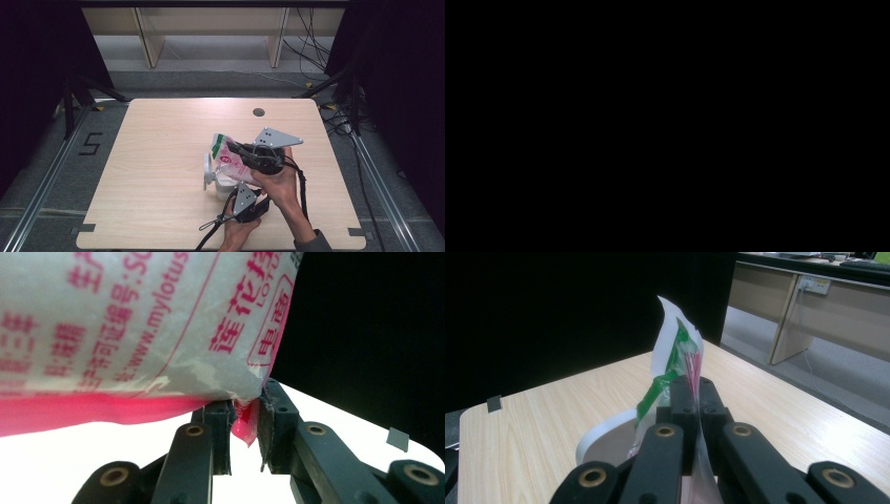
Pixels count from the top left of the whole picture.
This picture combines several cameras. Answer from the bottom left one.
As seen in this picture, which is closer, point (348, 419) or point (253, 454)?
point (253, 454)

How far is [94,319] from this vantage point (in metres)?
0.046

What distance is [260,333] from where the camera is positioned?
0.073m

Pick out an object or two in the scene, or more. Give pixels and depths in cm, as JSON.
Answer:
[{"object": "printed bag", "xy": [132, 319], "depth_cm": 5.0}]

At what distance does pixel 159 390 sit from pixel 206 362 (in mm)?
17

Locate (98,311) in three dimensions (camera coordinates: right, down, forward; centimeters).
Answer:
(-2.5, -1.3, 4.5)

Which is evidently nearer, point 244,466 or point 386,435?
point 244,466

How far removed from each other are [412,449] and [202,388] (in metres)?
0.273

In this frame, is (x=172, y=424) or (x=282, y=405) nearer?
(x=282, y=405)

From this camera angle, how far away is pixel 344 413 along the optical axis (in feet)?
0.941

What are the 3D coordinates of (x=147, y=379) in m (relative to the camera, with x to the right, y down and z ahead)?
(-0.020, 0.000, 0.062)

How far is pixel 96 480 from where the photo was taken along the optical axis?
54 mm

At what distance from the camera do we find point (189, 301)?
0.054 meters

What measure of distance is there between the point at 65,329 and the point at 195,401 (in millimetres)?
46

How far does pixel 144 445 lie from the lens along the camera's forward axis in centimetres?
19.0

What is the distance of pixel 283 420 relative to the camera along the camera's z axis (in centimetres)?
7.5

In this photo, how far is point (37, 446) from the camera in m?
0.171

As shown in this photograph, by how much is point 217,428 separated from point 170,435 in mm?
141
